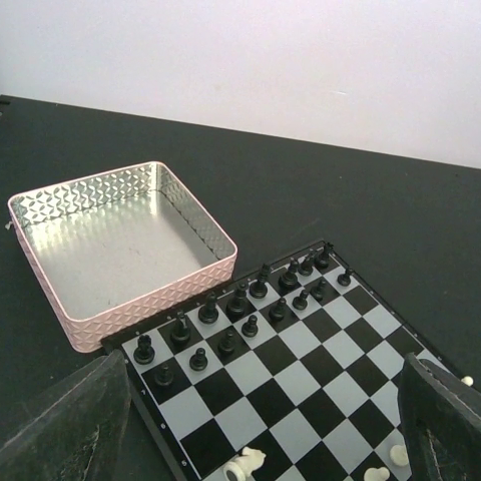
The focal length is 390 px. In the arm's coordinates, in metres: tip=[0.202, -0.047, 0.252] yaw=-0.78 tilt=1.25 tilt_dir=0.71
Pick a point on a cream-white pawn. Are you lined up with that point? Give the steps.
Cream-white pawn: pixel (245, 465)
Going straight down, the gripper lands: below the image
Offset right in the image ≈ 0.037 m
Offset up in the image ≈ 0.045 m
Image right, in the arm's axes = (cos(yaw), sin(yaw)) = (cos(-0.78), sin(-0.78)) = (0.711, -0.703)
Image up, in the arm's axes = (-sin(yaw), cos(yaw)) = (0.703, 0.711)
Move = offset right * image right + offset up * image up = 0.037 * (0.711, -0.703) + 0.045 * (0.703, 0.711) = (0.058, 0.006) m
Target = tip + move = (0.202, -0.047) + (0.058, 0.006) = (0.260, -0.041) m
Length of the move = sqrt(0.058^2 + 0.006^2) = 0.058 m
Lined up (within 0.02 m)? 0.058 >= 0.02, so no
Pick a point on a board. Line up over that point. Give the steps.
Board: pixel (303, 393)
Going straight down, the gripper lands: below the image
Offset right in the image ≈ 0.088 m
Offset up in the image ≈ 0.110 m
Image right, in the arm's axes = (cos(yaw), sin(yaw)) = (cos(-0.78), sin(-0.78)) = (0.711, -0.703)
Image up, in the arm's axes = (-sin(yaw), cos(yaw)) = (0.703, 0.711)
Move = offset right * image right + offset up * image up = 0.088 * (0.711, -0.703) + 0.110 * (0.703, 0.711) = (0.140, 0.016) m
Target = tip + move = (0.202, -0.047) + (0.140, 0.016) = (0.342, -0.031) m
Length of the move = sqrt(0.140^2 + 0.016^2) = 0.141 m
Already lined up (within 0.02 m)? 0.141 >= 0.02, so no
